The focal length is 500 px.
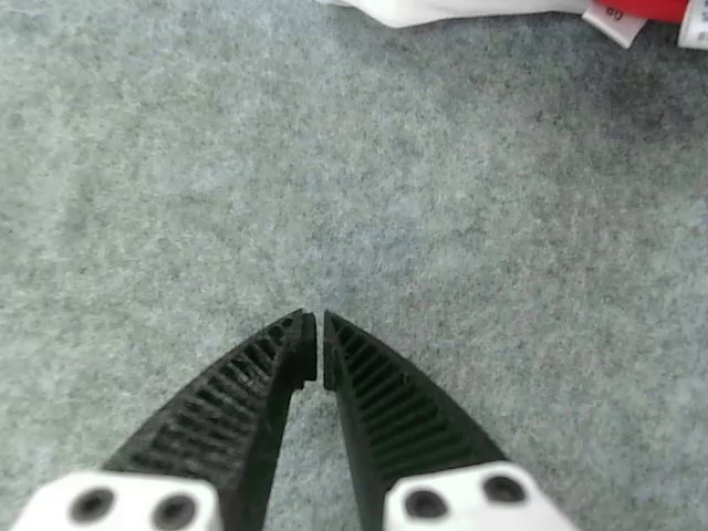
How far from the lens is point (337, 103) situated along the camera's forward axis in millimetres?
138

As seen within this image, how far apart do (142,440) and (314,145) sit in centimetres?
8.4

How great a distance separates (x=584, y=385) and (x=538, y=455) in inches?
0.90

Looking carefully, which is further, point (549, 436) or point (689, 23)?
point (549, 436)

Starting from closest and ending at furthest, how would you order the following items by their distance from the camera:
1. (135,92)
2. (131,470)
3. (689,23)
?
(131,470), (689,23), (135,92)

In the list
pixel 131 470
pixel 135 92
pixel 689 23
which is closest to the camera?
pixel 131 470

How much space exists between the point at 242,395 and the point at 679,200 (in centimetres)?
13.1

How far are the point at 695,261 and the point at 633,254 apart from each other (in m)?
0.018

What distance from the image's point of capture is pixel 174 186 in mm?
134

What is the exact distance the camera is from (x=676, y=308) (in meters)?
0.141

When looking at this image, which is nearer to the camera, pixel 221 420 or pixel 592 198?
pixel 221 420

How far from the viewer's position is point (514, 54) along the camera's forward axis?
142 mm

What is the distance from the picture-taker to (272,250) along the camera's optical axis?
0.443 feet

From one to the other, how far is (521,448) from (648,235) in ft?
0.228

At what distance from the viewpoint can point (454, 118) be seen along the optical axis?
0.140 m

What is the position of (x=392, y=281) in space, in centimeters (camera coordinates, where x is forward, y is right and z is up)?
(13.7, 1.2, -0.6)

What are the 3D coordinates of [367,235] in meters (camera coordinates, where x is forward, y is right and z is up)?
(0.137, 0.006, 0.007)

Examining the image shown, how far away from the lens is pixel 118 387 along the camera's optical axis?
13.1cm

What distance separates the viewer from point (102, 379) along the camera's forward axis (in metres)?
0.131

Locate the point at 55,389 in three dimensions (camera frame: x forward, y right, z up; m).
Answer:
(0.130, -0.075, -0.033)

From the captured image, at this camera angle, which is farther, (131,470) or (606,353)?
(606,353)

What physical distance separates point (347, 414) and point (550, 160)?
0.091 meters

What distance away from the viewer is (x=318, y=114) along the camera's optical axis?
138mm
